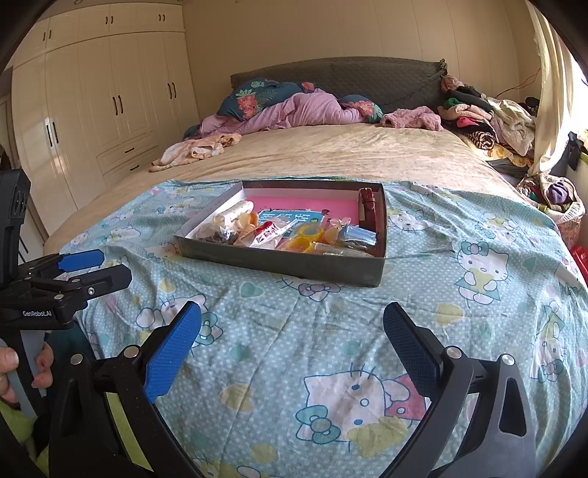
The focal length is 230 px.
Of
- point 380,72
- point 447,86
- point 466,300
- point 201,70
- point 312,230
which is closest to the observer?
point 466,300

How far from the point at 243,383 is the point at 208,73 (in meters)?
3.122

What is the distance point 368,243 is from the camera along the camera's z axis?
25.6 centimetres

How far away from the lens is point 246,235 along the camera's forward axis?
30.7 centimetres

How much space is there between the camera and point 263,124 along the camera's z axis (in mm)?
1440

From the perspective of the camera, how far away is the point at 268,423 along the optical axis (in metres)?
0.141

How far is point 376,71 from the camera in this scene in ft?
4.744

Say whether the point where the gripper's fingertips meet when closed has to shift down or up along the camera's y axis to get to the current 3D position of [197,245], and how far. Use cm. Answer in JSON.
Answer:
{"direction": "up", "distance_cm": 3.2}

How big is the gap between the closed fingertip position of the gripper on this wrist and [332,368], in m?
0.099

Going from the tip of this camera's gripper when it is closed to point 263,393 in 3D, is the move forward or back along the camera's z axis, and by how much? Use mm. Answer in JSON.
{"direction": "forward", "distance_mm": 35}

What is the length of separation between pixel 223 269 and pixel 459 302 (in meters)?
0.295

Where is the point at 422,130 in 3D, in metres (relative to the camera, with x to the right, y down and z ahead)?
(0.771, -0.655, 1.054)

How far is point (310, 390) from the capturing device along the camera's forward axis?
0.536 feet

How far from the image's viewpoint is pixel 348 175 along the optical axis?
1.755 ft

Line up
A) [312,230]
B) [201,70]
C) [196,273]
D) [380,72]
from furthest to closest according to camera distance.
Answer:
[201,70]
[380,72]
[312,230]
[196,273]

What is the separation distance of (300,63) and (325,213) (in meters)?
2.151

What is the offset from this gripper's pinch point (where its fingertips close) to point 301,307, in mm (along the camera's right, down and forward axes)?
(9, 34, 106)

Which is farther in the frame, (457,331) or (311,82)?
(311,82)

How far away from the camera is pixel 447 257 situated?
0.244 meters

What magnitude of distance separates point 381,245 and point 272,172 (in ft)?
1.475

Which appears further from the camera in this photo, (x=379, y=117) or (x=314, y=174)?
(x=379, y=117)

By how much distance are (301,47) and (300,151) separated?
185.8cm

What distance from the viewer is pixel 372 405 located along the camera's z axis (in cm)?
14.1

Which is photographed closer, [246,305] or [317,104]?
[246,305]

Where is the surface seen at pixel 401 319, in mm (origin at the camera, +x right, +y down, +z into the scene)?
(50, 36, 91)

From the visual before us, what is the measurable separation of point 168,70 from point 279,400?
10.299 feet

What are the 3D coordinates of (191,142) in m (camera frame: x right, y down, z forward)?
(-0.565, -0.556, 1.090)
